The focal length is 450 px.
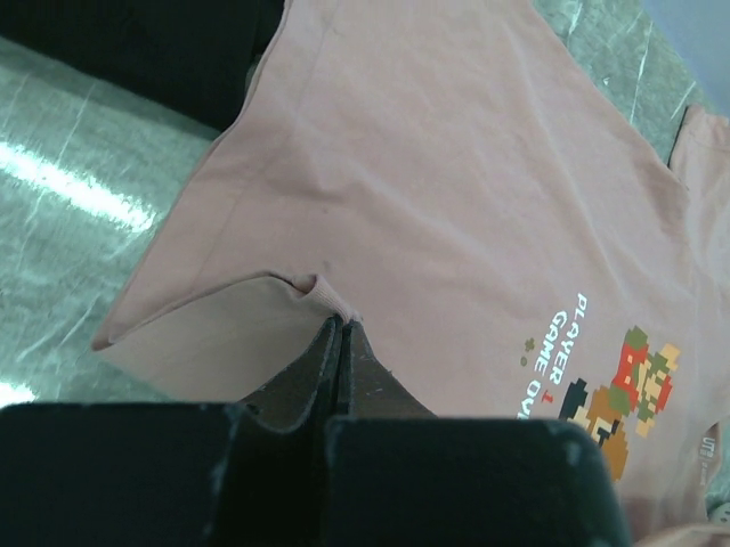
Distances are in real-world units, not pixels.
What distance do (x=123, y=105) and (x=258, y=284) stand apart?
0.348 ft

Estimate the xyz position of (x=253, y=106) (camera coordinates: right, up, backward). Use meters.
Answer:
(-0.059, 0.091, -0.238)

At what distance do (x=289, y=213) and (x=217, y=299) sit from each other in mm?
68

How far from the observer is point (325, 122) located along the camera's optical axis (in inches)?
10.16

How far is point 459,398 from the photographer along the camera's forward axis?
0.315m

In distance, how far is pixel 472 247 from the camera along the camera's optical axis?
12.45 inches

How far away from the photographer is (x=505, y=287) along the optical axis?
33.4 cm

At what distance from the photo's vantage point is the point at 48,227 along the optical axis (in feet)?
0.643

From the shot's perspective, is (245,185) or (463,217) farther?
(463,217)

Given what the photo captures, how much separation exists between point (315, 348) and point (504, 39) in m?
0.308

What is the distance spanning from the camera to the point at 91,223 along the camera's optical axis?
204 millimetres

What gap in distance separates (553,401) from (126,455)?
1.267 ft

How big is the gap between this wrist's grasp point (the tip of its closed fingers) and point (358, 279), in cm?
12.4

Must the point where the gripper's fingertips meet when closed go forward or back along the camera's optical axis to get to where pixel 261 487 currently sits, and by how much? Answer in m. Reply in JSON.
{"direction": "back", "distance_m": 0.102}

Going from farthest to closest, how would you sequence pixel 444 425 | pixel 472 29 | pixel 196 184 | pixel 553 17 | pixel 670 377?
pixel 670 377 > pixel 553 17 > pixel 472 29 > pixel 196 184 > pixel 444 425

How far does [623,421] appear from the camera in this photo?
415 mm

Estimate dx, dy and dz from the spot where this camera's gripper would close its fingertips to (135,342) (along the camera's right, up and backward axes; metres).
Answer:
(-0.099, -0.013, -0.055)

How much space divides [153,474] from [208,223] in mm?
212

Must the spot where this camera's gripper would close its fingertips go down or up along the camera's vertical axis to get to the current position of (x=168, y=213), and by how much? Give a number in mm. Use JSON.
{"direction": "up", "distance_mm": 49}

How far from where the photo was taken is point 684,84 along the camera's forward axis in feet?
1.473

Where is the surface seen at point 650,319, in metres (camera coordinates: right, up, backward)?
(0.281, -0.042, -0.432)

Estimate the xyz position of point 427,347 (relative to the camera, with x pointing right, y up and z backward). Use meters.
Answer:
(0.043, -0.047, -0.300)

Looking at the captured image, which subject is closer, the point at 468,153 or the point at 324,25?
the point at 324,25

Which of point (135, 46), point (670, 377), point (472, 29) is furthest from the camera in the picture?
point (670, 377)

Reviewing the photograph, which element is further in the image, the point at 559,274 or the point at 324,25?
the point at 559,274

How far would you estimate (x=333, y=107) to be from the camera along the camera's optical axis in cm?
26.0
